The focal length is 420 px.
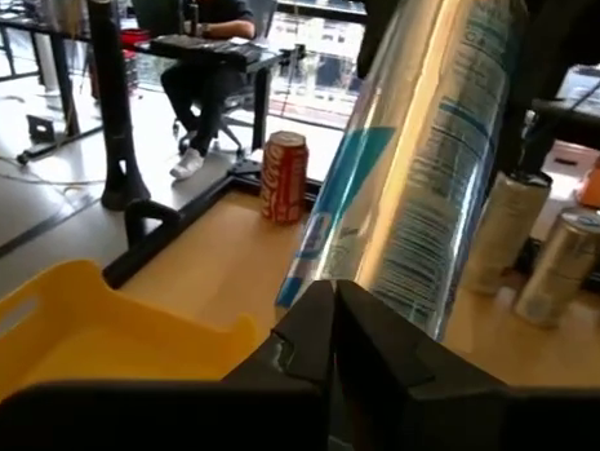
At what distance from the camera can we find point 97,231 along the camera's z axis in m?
1.970

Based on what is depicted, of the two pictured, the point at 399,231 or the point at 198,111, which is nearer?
the point at 399,231

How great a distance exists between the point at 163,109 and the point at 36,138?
968mm

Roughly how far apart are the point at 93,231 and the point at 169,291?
1.722 meters

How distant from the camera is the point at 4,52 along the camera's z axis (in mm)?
3801

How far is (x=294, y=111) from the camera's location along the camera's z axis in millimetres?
3327

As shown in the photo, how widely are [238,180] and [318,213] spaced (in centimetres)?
56.9

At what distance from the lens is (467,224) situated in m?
0.128

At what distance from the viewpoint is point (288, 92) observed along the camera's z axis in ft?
10.840

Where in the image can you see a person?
(226, 9)

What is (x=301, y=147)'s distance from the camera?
22.49 inches

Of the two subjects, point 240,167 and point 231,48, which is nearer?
point 240,167

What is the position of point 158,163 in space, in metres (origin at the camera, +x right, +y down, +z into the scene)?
(-0.908, -0.395, 2.633)

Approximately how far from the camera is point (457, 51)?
13.4 cm

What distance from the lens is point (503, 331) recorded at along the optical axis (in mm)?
493

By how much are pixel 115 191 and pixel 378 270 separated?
2315 millimetres

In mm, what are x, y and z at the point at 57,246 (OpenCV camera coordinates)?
(-1097, 93, 1835)

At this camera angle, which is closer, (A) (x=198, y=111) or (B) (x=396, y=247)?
(B) (x=396, y=247)
